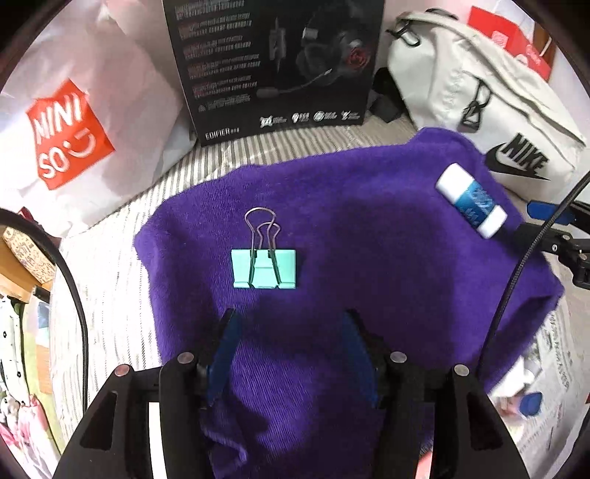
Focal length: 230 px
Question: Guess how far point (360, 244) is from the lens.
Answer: The camera is 16.6 centimeters from point (360, 244).

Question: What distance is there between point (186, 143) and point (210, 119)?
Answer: About 4.0 centimeters apart.

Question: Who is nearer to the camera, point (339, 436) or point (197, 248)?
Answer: The nearer one is point (339, 436).

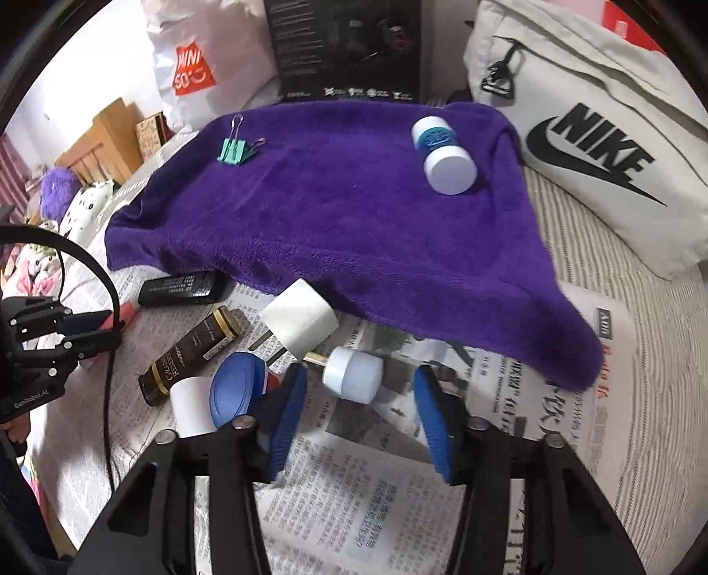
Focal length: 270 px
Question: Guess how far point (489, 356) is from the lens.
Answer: The camera is 12.8 centimeters from point (489, 356).

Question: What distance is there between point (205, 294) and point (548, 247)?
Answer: About 23.8 centimeters apart.

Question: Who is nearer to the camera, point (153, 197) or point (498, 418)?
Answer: The nearer one is point (498, 418).

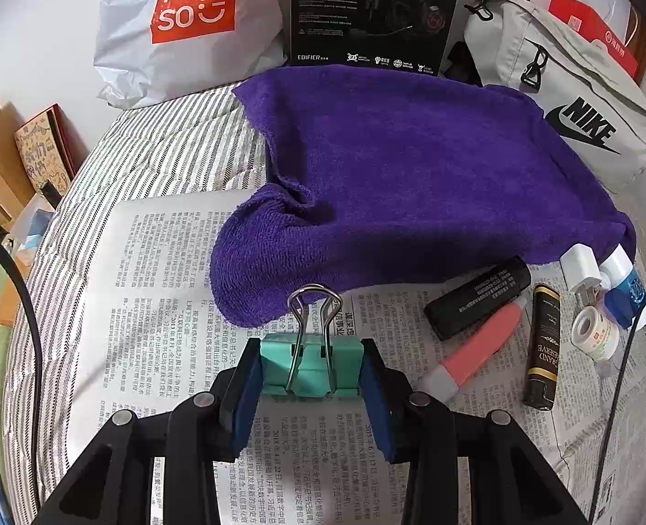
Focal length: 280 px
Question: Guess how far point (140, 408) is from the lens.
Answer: The camera is 9.9 centimeters from point (140, 408).

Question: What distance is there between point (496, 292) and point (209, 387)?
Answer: About 15.4 centimeters apart.

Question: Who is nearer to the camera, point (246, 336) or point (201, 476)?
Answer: The nearer one is point (201, 476).

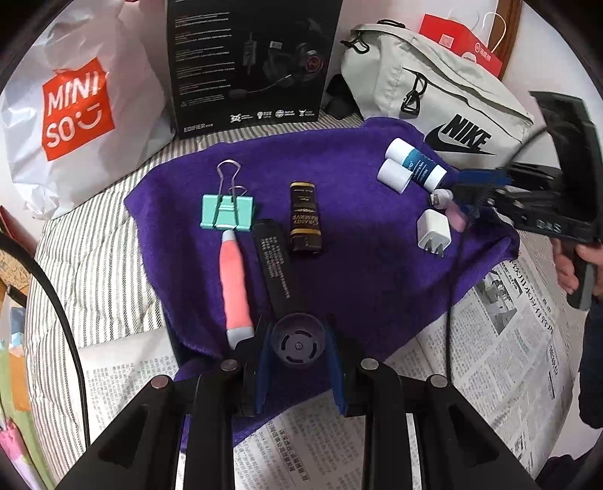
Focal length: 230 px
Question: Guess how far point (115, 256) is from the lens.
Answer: The camera is 16.0 centimeters from point (115, 256).

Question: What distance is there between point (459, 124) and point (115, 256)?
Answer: About 45.7 centimeters apart.

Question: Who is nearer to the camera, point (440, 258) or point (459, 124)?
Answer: The nearer one is point (440, 258).

